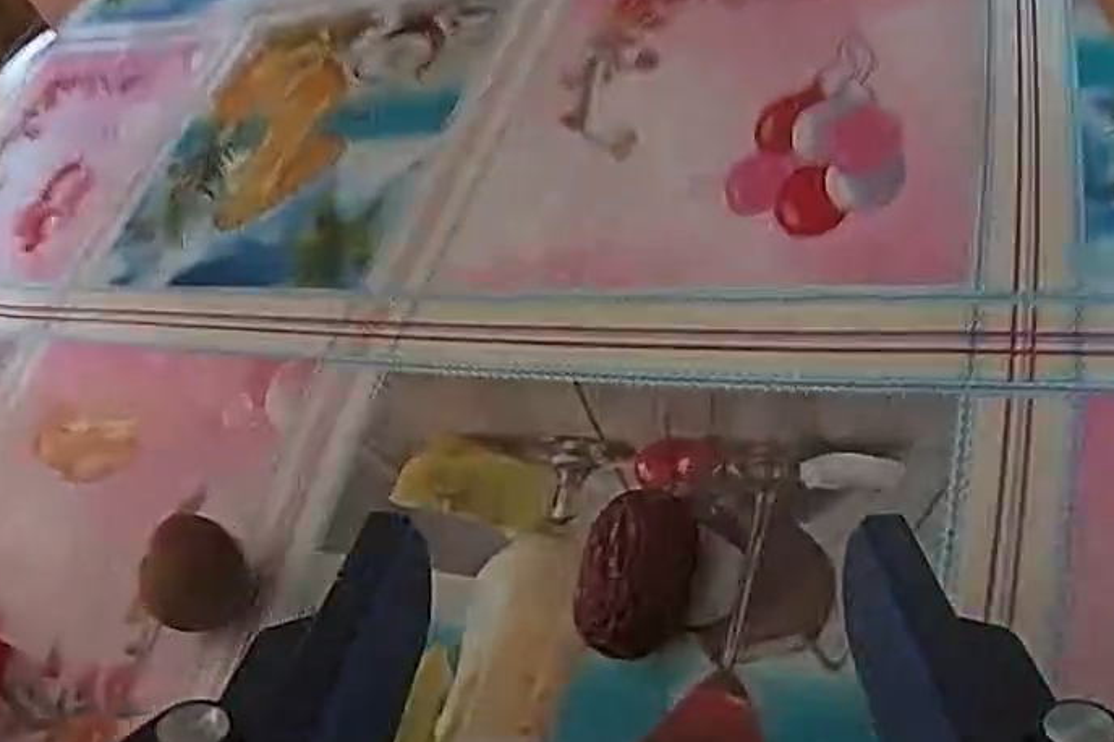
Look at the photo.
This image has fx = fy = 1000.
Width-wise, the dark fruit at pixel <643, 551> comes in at 1.9 cm.
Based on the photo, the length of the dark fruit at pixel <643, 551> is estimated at 2.9 cm.
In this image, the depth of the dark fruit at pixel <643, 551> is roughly 16.1 cm.
